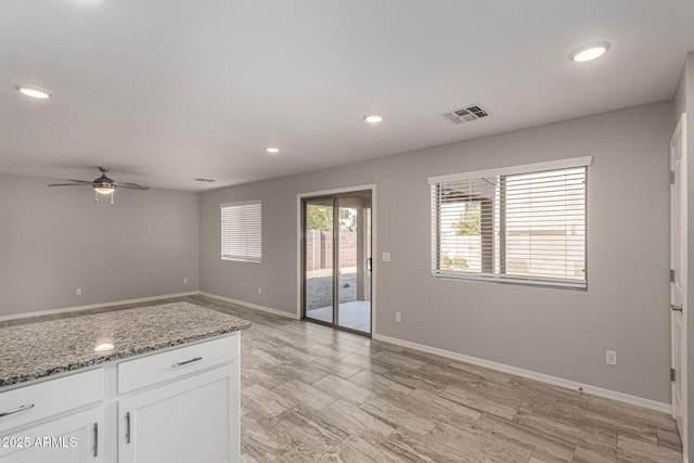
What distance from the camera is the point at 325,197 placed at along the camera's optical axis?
5.36 m

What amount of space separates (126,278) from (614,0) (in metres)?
8.23

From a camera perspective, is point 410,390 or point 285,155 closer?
point 410,390

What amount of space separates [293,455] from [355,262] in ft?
9.98

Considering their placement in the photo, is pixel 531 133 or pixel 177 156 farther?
pixel 177 156

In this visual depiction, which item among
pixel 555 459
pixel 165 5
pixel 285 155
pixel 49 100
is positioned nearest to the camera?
pixel 165 5

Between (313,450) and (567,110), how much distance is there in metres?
3.34

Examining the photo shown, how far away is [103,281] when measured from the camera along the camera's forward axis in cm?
668

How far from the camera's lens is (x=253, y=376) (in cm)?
341

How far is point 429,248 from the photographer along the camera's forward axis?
159 inches

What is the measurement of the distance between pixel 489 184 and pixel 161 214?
6.87 m

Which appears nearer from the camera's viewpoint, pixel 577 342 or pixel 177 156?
pixel 577 342

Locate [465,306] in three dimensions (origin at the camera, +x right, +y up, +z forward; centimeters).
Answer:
(133, -84, 376)

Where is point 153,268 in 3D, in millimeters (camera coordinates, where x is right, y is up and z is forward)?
(-4256, -811, 7367)

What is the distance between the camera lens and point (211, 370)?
1.71 meters

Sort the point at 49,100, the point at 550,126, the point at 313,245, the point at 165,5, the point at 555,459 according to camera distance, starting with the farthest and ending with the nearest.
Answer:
the point at 313,245
the point at 550,126
the point at 49,100
the point at 555,459
the point at 165,5

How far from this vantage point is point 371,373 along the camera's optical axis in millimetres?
3471

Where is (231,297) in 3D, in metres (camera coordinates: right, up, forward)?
(-2.46, -1.41, 7.14)

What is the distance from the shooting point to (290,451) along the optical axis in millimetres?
2242

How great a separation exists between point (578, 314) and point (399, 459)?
83.2 inches

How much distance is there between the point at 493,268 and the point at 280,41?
9.84 feet

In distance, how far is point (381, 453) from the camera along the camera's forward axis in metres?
2.21

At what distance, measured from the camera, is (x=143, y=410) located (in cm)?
146
